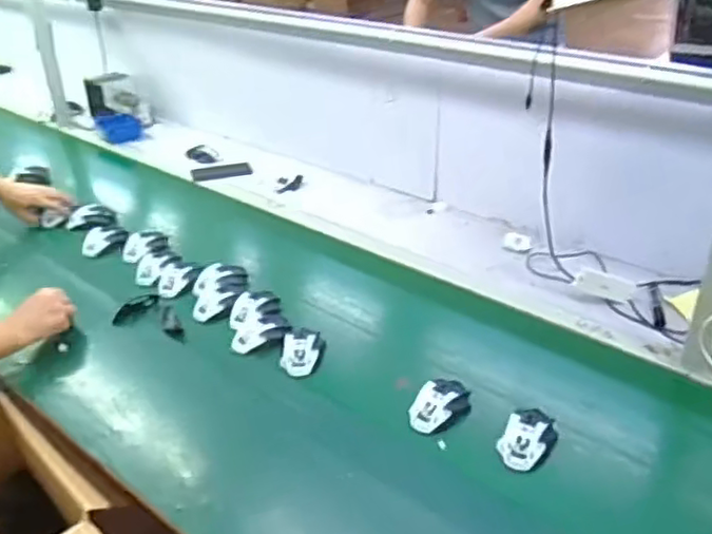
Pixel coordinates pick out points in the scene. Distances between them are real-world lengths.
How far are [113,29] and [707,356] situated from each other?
2.126 m

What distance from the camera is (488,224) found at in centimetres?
154.6

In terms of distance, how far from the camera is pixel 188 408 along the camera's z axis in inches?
44.00

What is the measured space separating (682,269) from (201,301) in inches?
42.15

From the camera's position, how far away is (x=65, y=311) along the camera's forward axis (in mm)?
1241

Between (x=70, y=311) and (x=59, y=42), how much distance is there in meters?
1.381

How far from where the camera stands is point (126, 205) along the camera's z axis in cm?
253.5

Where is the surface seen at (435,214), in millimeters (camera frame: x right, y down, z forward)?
(192, -127, 1628)

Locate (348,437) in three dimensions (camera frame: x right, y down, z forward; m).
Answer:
(-0.011, 0.264, 1.039)

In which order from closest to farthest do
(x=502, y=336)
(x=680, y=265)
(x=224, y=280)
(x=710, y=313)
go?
1. (x=710, y=313)
2. (x=502, y=336)
3. (x=224, y=280)
4. (x=680, y=265)

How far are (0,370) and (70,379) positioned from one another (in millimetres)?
123

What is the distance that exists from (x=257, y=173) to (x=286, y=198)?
0.565 feet

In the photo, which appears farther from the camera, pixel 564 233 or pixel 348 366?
pixel 564 233

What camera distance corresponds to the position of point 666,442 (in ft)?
3.579

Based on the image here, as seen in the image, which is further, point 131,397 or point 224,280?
point 224,280

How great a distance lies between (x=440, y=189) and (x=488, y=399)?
767 mm

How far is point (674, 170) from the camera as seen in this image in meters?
1.468

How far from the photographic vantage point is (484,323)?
1.227m

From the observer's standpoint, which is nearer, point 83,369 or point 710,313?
point 710,313

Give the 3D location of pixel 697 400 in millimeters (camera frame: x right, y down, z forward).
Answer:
(557, 218, 1092)

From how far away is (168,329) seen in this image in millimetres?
1281

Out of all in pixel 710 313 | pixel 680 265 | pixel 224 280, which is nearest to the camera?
pixel 710 313

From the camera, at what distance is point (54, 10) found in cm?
219.2
